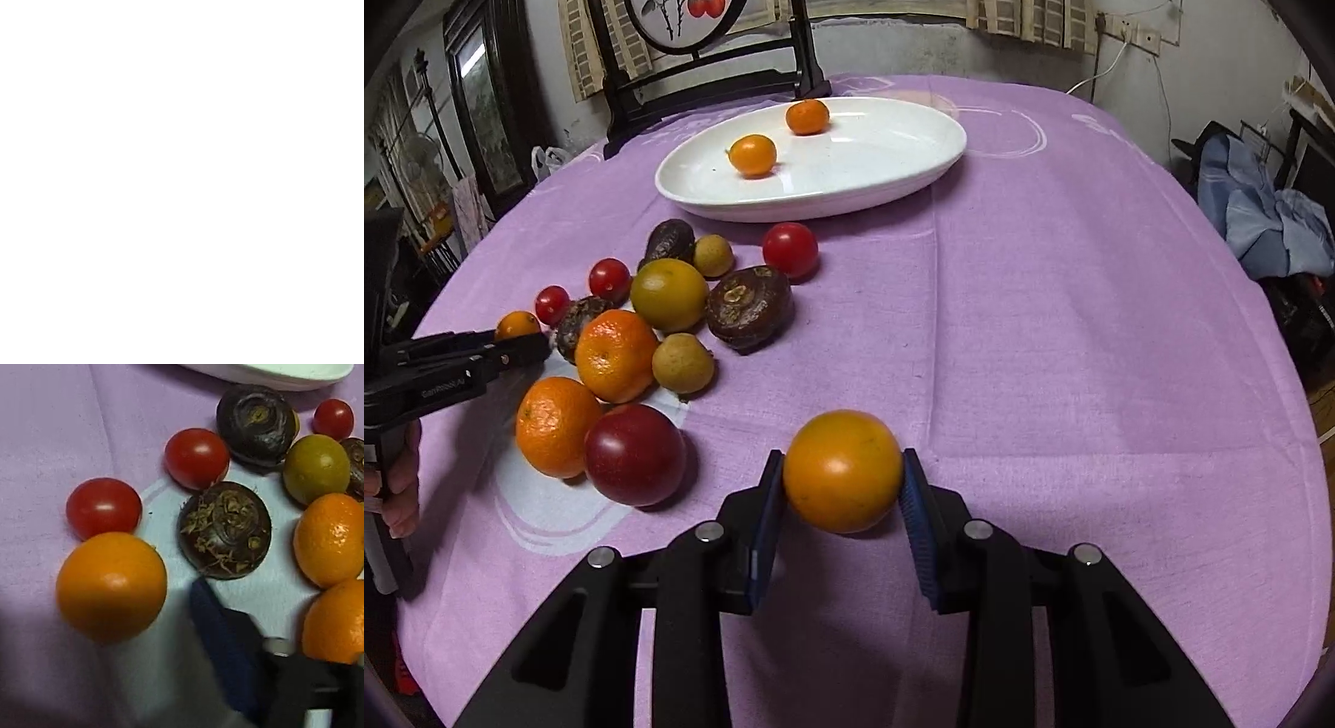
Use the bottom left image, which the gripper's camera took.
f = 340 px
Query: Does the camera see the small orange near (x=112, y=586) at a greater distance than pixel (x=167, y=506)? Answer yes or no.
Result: No.
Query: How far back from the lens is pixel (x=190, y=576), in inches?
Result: Approximately 5.7in.
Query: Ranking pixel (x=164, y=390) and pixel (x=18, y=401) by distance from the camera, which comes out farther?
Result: Pixel (x=164, y=390).
